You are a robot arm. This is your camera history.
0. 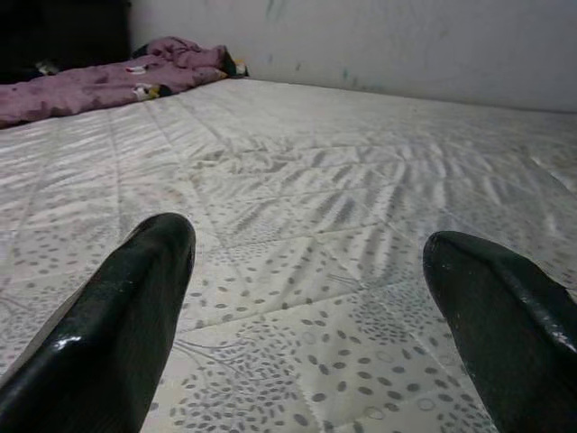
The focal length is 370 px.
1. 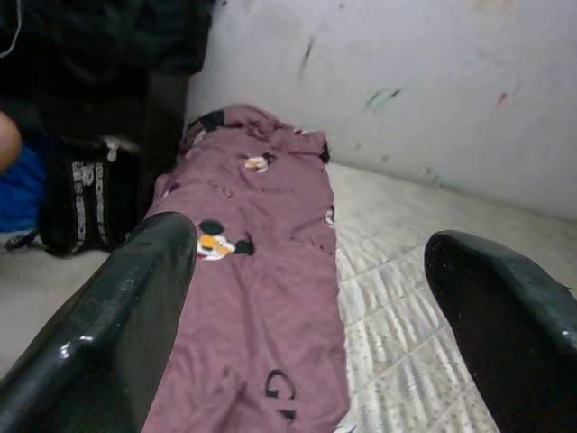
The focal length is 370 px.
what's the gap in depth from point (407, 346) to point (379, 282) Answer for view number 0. It's 0.067 m deeper.
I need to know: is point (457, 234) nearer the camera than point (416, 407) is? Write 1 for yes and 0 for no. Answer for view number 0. 1
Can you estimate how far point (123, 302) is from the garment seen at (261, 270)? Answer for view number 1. About 0.631 m.
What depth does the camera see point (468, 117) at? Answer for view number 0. Its depth is about 1.030 m.
